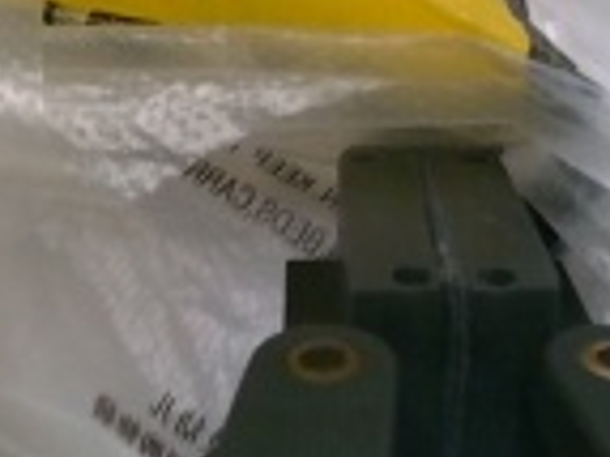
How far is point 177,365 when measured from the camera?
0.099 meters

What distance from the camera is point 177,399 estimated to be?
97 mm

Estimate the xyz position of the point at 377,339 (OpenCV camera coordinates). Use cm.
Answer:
(0.6, 0.9, 7.4)

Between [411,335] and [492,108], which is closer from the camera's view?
[411,335]

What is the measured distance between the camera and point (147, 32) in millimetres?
118

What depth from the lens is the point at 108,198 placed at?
11.1 cm

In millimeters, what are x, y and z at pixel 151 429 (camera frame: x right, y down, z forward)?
(-16, 20, 97)

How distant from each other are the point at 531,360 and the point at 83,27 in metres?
0.074

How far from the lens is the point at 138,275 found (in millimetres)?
107

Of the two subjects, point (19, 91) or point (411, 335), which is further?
point (19, 91)

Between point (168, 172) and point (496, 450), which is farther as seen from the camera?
point (168, 172)

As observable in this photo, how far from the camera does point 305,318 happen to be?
0.086 m

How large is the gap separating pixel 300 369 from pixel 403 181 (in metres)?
0.029

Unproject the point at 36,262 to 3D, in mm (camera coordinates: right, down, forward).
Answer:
(-32, 4, 112)

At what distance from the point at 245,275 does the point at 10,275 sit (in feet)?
0.099

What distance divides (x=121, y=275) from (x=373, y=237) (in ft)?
0.114

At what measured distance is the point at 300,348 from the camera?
0.243ft

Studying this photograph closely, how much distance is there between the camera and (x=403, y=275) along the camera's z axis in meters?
0.082

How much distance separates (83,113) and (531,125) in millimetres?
53

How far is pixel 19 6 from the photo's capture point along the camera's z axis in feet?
0.410
